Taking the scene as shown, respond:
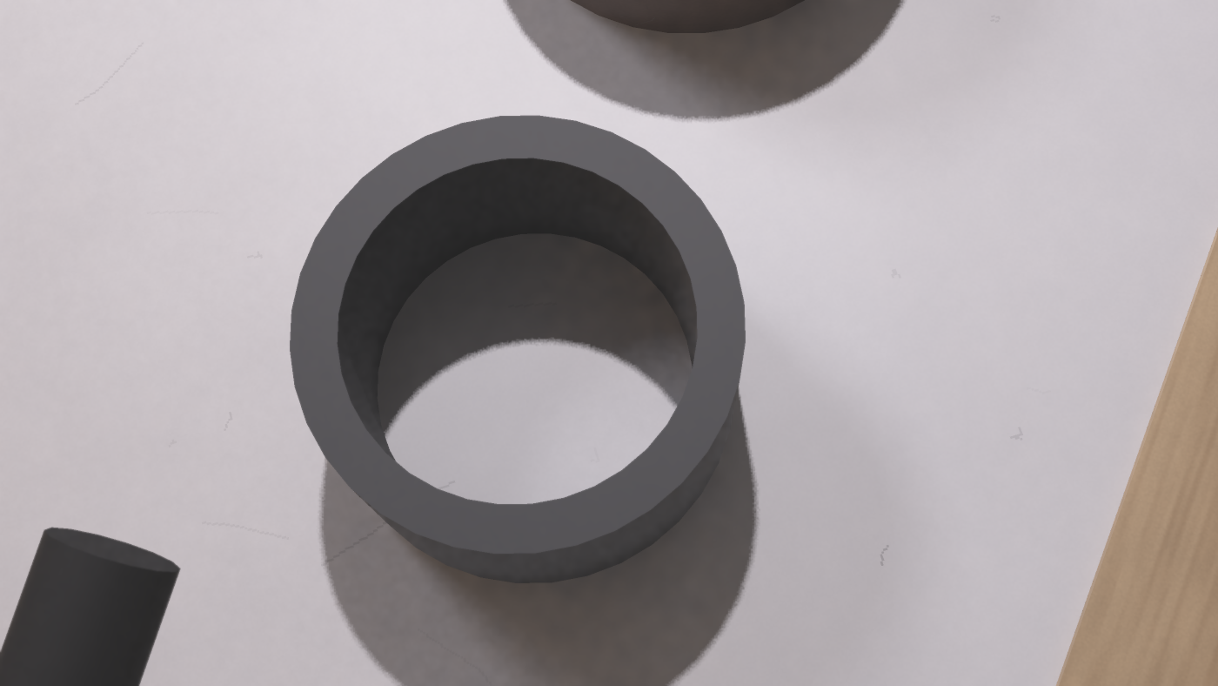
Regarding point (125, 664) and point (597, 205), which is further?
point (597, 205)

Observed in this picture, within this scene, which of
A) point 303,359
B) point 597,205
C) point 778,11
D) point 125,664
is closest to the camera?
point 125,664

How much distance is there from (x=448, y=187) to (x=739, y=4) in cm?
9.3

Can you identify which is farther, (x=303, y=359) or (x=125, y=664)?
(x=303, y=359)

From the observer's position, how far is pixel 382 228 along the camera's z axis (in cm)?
33.6

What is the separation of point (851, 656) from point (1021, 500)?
5.4 cm

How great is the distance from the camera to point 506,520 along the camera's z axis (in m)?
0.315

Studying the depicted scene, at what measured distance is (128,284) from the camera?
382 millimetres

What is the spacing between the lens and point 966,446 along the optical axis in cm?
36.5

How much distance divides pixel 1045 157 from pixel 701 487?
12.1 centimetres

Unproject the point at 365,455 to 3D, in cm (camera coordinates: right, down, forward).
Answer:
(-5.0, 2.3, 32.0)

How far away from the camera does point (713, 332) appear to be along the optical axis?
1.064 feet

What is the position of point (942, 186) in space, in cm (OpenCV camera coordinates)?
(8.2, -3.9, 38.3)

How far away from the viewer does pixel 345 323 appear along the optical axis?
336 mm

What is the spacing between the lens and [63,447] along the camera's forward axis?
0.372 meters

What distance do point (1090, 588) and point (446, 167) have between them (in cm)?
17.4

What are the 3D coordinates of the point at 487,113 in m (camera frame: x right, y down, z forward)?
(-0.031, -0.058, 0.392)

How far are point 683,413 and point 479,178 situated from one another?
0.236 ft

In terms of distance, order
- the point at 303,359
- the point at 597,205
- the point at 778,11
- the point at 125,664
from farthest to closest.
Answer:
the point at 778,11 > the point at 597,205 > the point at 303,359 > the point at 125,664

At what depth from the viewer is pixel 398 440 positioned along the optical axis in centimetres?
36.9

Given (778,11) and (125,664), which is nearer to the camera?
(125,664)

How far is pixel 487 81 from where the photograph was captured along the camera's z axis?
0.394 metres
